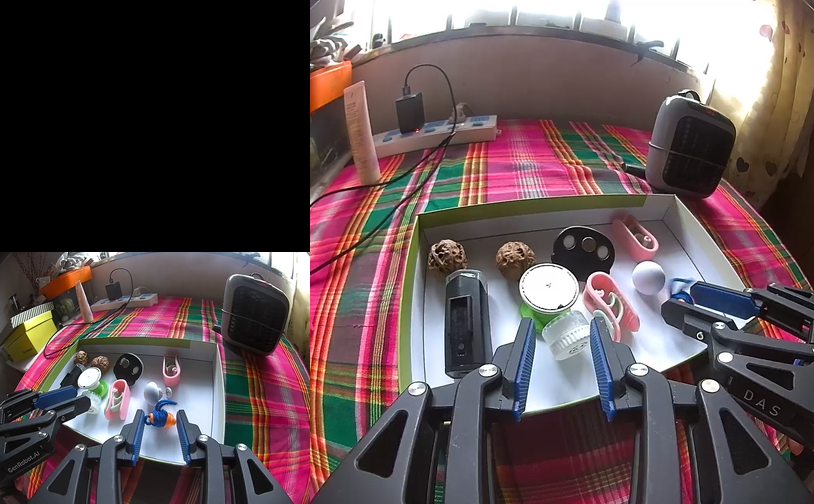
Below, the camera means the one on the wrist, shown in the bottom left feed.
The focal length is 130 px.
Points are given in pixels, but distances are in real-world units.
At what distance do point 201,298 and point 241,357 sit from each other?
37.3 centimetres

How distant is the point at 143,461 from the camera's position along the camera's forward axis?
11.0cm

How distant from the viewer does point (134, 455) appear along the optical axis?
0.226ft

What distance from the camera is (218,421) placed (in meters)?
0.11

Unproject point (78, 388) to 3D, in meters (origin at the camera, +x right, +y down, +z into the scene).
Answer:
(-0.119, 0.016, 0.177)

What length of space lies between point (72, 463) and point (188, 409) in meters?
0.12

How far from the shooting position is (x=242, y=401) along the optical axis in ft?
0.45

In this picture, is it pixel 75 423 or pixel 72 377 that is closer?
pixel 75 423

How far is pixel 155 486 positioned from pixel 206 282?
0.58 meters

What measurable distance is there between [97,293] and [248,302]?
0.64 meters

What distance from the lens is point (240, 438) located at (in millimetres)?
109

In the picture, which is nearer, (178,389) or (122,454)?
(122,454)

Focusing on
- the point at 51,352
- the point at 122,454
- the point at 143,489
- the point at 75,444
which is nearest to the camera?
the point at 122,454

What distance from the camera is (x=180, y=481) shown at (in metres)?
0.09

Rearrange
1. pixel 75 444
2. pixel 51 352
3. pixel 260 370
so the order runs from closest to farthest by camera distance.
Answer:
pixel 75 444 < pixel 260 370 < pixel 51 352

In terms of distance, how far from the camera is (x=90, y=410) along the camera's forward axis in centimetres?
13.9

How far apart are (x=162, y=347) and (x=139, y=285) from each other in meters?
0.45

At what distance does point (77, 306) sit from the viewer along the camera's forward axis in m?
0.45

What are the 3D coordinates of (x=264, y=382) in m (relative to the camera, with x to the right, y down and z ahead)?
(0.167, 0.006, 0.147)

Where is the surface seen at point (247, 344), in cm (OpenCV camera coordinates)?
(15.8, -5.8, 17.7)

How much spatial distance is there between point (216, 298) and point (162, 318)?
0.30 meters

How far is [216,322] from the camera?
0.26 meters

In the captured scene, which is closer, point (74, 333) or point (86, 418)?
point (86, 418)
